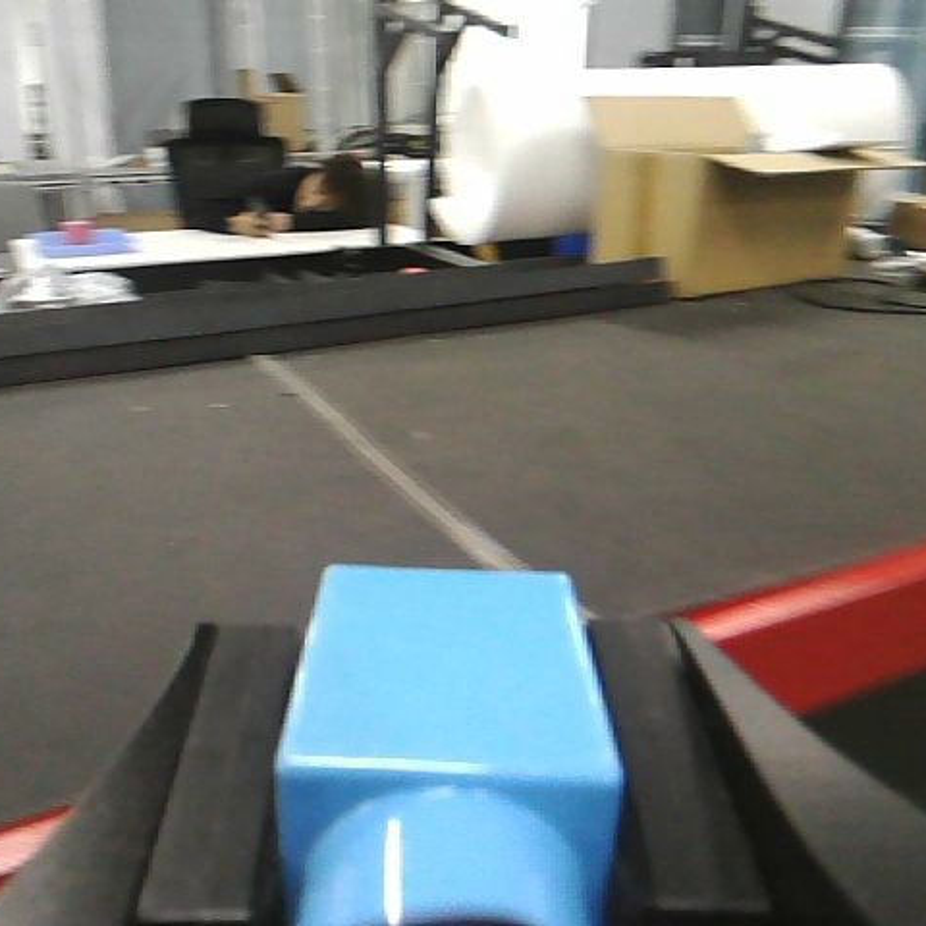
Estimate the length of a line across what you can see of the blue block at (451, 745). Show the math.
Real size ≈ 3.0 cm
Endpoints: (278, 745), (618, 745)
Apparent size = 618 - 278 = 340 px
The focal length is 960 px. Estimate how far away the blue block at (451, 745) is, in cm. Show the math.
Distance = focal length × real size / apparent size = 960 × 3.0 / 340 = 8.5 cm
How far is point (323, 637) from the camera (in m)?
0.098
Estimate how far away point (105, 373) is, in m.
1.315
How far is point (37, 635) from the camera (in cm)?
68.8
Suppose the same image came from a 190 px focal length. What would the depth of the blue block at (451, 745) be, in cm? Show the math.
Distance = focal length × real size / apparent size = 190 × 3.0 / 340 = 1.7 cm
